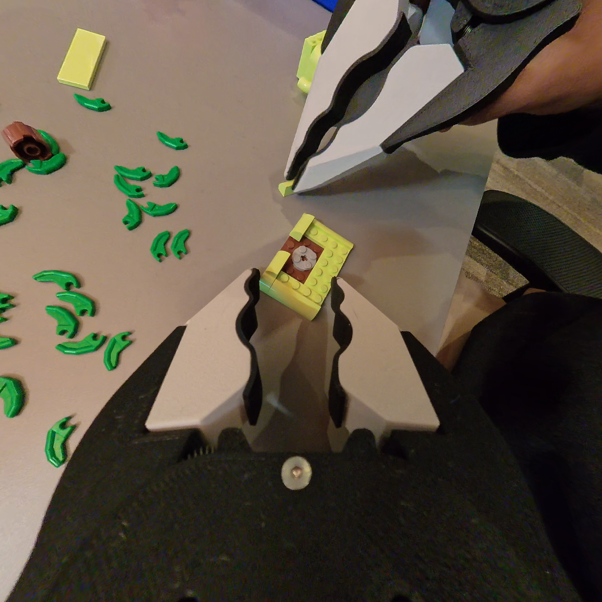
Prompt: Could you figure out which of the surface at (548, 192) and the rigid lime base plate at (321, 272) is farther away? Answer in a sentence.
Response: Of the surface at (548, 192) and the rigid lime base plate at (321, 272), the more remote from the camera is the surface at (548, 192).

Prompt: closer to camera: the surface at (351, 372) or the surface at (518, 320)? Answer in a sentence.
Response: Depth-wise, of the surface at (351, 372) and the surface at (518, 320), the nearer is the surface at (351, 372).

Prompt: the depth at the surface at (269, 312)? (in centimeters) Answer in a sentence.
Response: From the viewpoint of this photo, the surface at (269, 312) is 15.3 centimeters away.

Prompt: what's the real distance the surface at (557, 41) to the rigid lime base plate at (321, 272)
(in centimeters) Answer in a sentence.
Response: Going straight from the surface at (557, 41) to the rigid lime base plate at (321, 272) covers 14.9 centimeters.

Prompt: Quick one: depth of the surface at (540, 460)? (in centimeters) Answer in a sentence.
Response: The estimated depth of the surface at (540, 460) from the camera is 12.7 centimeters.

